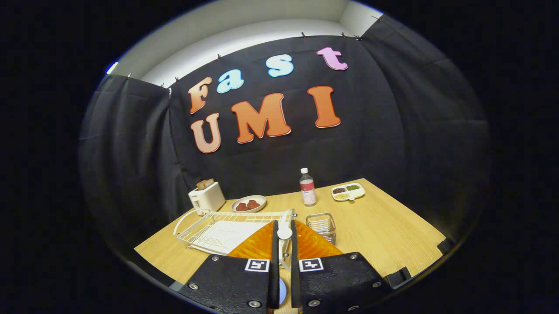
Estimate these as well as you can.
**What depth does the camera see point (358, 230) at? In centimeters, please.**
34.3 cm.

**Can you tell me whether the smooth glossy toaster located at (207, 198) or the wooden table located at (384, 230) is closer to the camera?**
The wooden table.

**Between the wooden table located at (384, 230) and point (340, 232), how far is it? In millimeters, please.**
140 mm.

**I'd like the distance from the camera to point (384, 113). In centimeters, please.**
69.5 cm.

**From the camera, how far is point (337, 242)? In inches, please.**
12.6 in.

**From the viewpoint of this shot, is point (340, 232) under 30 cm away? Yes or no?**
No.

